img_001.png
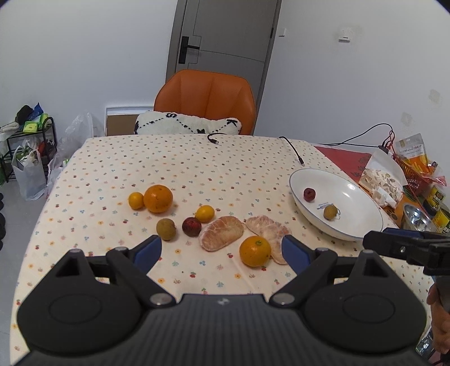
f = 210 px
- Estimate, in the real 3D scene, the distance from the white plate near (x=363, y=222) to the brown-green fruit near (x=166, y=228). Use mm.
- 358 millimetres
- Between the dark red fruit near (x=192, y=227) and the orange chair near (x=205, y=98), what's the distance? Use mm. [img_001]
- 851 millimetres
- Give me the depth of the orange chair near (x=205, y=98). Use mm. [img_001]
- 964 millimetres
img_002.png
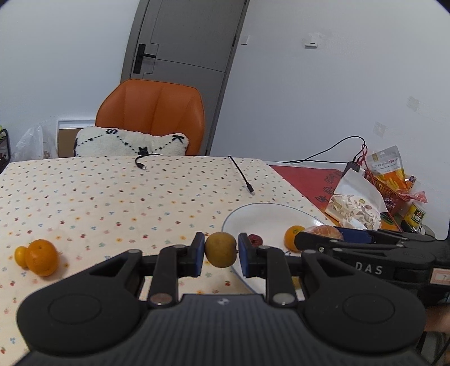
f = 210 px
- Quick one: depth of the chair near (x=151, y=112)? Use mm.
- 842 millimetres
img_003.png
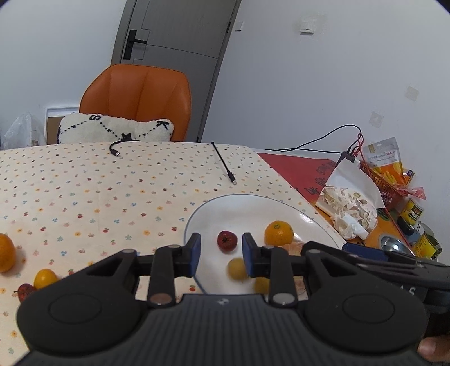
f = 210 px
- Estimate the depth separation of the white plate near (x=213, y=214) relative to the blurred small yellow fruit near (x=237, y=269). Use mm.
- 49 millimetres
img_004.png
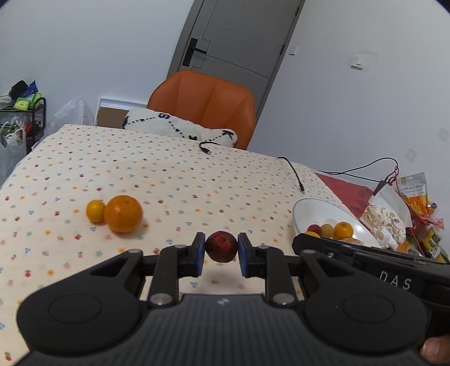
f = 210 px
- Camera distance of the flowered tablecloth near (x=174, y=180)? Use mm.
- 337 millimetres
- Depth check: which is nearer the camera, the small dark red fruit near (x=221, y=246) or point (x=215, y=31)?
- the small dark red fruit near (x=221, y=246)
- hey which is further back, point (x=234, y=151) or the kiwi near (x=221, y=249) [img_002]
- point (x=234, y=151)
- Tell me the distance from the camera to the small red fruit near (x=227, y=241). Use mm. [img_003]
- 237 millimetres
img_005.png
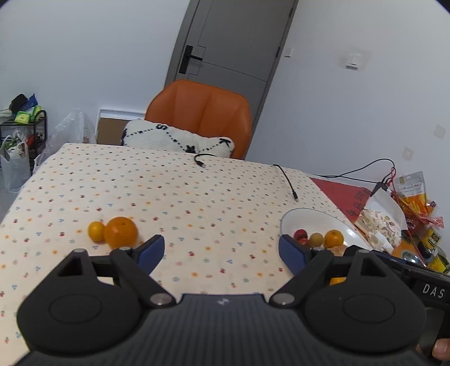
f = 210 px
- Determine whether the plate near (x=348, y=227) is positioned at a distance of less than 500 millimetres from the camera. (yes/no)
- yes
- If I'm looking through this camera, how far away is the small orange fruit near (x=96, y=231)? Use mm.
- 220 millimetres
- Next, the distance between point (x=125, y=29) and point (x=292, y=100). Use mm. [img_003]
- 1260 millimetres
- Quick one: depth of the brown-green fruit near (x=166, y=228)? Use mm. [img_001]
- 253 millimetres
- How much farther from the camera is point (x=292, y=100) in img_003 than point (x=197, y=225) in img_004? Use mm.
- 752 millimetres
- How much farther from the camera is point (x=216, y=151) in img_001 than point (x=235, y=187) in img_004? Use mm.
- 123 millimetres
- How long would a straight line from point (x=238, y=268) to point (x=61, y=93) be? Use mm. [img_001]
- 1877 millimetres
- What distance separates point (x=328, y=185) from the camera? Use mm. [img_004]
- 595 millimetres
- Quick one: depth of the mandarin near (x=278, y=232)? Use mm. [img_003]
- 254 millimetres
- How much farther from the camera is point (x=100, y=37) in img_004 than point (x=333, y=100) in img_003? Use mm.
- 249 millimetres
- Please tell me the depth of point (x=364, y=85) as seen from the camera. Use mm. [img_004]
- 864 millimetres
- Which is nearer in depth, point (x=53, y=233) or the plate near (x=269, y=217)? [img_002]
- point (x=53, y=233)
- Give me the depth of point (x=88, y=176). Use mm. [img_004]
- 264 millimetres
